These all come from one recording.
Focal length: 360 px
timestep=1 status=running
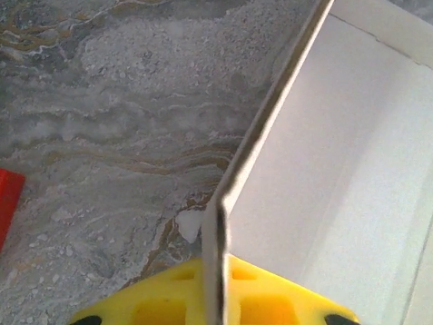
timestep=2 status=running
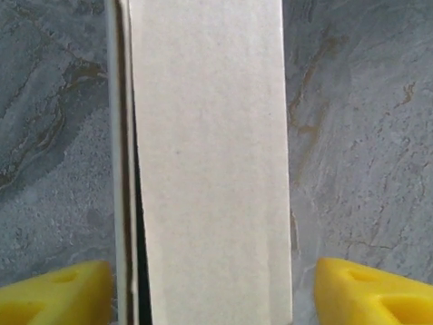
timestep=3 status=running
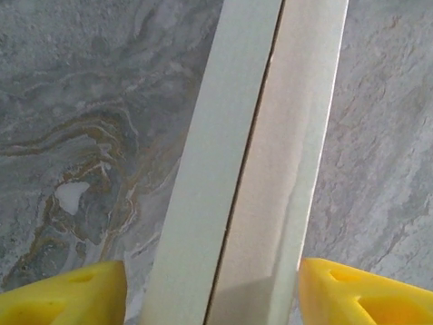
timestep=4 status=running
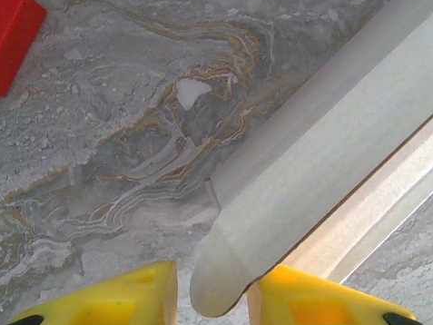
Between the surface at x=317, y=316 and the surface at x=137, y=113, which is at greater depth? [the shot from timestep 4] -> The surface at x=137, y=113.
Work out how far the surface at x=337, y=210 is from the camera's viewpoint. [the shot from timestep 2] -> 18.6 centimetres.
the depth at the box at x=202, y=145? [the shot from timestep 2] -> 5.8 centimetres.
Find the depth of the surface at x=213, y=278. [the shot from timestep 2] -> 6.2 centimetres.
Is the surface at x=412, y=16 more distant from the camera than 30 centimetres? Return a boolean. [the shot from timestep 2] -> False
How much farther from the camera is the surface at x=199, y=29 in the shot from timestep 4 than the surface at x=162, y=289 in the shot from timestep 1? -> 14.7 centimetres.
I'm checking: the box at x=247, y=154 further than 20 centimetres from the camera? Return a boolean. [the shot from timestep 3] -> False
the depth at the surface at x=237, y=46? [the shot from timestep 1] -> 24.1 centimetres.
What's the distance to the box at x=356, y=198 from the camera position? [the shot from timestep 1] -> 23.5 centimetres.
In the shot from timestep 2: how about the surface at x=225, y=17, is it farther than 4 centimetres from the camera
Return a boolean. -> True
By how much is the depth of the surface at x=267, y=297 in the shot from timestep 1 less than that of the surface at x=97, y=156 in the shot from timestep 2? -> 16.2 centimetres.
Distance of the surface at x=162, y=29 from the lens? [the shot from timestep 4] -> 21.9 centimetres.
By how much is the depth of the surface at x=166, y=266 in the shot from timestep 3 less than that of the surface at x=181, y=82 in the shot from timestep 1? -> 13.8 centimetres.
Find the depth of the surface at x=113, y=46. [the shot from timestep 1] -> 22.4 centimetres.
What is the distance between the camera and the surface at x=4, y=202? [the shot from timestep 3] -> 21.8 centimetres.
